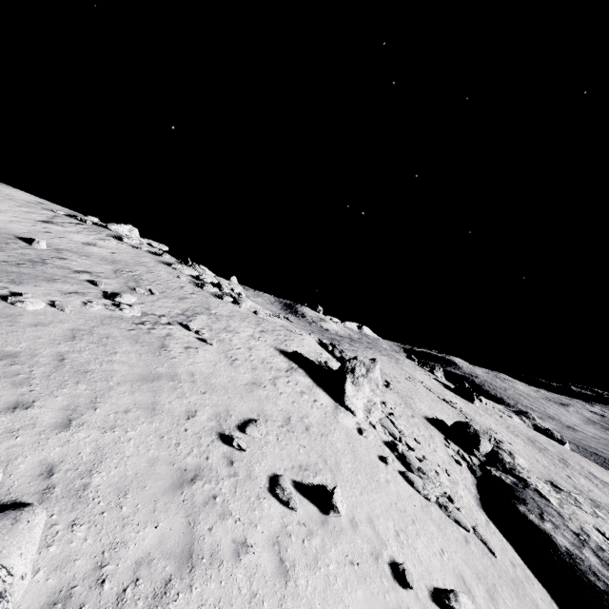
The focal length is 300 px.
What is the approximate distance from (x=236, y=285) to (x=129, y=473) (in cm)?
2009

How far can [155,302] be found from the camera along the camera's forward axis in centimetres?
1650

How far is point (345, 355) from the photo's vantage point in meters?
24.8

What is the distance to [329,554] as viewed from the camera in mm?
7680

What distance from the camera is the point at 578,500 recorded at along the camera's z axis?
24.6 m

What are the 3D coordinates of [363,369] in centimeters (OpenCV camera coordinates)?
(360, 395, 1844)

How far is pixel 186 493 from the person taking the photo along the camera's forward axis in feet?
23.2

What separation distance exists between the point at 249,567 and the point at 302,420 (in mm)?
6867

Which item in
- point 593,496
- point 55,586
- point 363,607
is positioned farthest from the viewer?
point 593,496

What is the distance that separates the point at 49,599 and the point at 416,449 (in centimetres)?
1678

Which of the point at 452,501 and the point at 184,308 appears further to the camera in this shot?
the point at 184,308

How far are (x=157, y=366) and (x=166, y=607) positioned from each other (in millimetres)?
7468

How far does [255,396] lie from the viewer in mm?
12703

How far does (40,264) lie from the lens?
1450 centimetres

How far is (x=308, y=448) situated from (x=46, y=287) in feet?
41.0

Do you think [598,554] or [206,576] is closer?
[206,576]

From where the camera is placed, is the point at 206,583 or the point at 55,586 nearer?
the point at 55,586

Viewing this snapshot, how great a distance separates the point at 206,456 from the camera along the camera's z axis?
8.42 metres

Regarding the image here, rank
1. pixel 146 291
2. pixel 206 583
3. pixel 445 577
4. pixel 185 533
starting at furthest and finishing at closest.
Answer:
pixel 146 291 → pixel 445 577 → pixel 185 533 → pixel 206 583

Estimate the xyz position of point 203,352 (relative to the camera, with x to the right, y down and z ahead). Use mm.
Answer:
(-4641, 2201, 13945)

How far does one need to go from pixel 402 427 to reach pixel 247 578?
47.1 ft

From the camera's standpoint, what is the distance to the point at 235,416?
35.4 feet

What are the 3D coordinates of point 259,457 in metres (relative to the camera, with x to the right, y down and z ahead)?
(-1.41, 4.76, 9.50)
